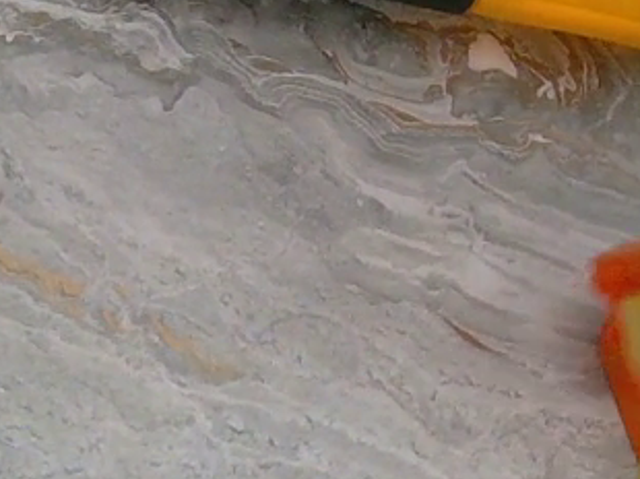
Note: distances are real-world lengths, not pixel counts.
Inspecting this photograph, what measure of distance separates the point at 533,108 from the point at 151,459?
19.6 cm

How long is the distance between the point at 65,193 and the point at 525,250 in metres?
0.165

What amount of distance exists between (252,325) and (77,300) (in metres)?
0.055

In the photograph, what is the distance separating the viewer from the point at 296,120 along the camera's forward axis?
0.281 metres

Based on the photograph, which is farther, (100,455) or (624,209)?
(624,209)

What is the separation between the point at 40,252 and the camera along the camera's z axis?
0.235 meters

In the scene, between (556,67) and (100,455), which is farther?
(556,67)

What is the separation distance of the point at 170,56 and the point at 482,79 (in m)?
0.124

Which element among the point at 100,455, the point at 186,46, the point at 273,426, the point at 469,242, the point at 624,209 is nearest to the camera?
the point at 100,455

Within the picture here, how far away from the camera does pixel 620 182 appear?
332mm

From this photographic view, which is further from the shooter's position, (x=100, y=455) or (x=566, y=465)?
(x=566, y=465)

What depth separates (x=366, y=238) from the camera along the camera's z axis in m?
0.280

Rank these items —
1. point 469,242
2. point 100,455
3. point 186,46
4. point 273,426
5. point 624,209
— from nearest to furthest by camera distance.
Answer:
point 100,455
point 273,426
point 186,46
point 469,242
point 624,209

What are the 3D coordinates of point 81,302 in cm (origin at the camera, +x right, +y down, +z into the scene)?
(-7.1, 1.9, 23.6)

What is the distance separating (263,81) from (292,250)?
61 millimetres

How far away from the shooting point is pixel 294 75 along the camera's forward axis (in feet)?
0.937

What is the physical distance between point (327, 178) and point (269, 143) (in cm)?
2.3

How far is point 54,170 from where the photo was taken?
0.796 ft

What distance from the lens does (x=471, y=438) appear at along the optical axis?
277 millimetres

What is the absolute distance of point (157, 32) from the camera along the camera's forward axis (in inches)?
10.57

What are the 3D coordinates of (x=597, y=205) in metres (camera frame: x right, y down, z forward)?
(0.105, -0.014, 0.324)

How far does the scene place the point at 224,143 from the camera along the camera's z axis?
0.268 metres

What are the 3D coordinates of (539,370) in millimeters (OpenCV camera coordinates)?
(74, 44, 294)
